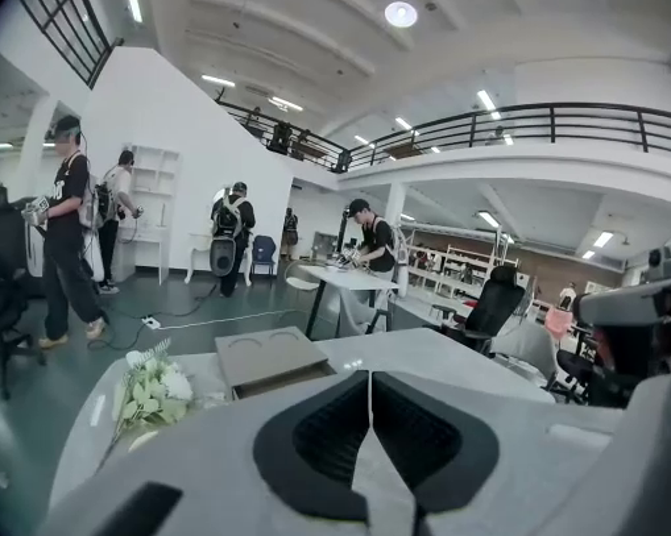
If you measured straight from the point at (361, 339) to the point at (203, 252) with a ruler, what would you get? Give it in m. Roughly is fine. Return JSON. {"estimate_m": 3.3}
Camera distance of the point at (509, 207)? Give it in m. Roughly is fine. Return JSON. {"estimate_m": 3.5}
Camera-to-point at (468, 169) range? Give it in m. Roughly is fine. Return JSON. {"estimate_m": 2.4}
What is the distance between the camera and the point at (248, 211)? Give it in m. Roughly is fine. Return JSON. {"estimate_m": 2.6}
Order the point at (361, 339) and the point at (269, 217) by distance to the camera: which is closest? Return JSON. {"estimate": "point at (361, 339)"}
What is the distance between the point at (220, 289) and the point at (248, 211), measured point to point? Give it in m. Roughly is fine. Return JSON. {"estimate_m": 1.2}
